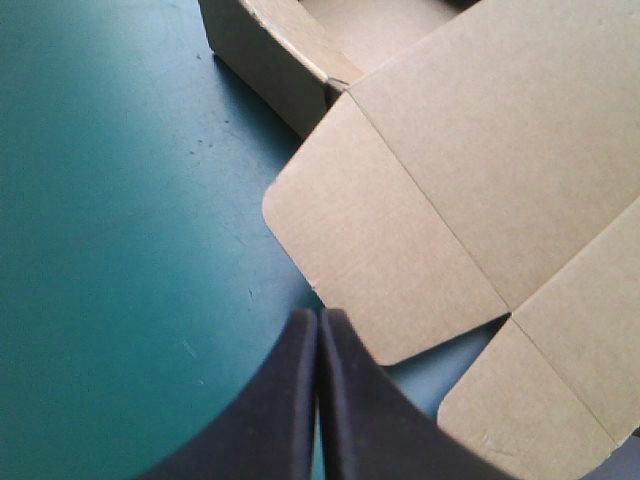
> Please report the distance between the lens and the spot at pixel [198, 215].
15.0 in.
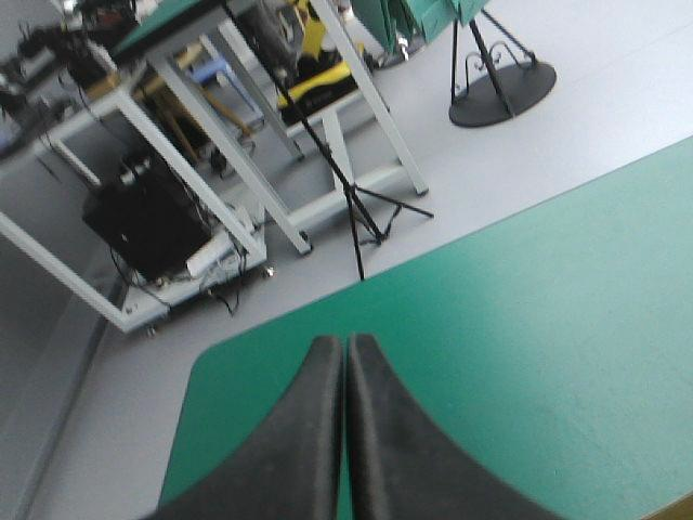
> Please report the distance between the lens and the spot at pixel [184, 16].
64.5 in.
